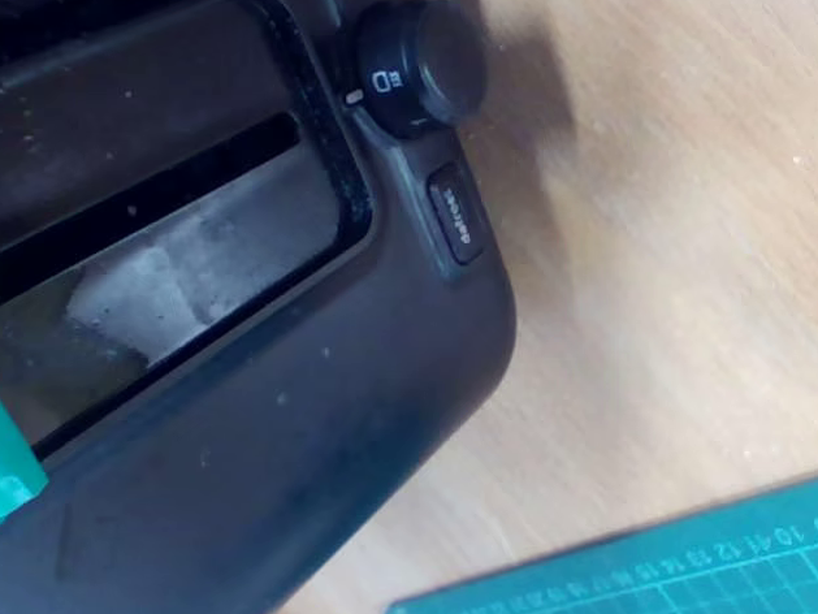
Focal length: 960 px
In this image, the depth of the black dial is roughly 276 millimeters.
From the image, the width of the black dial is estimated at 39 millimeters.
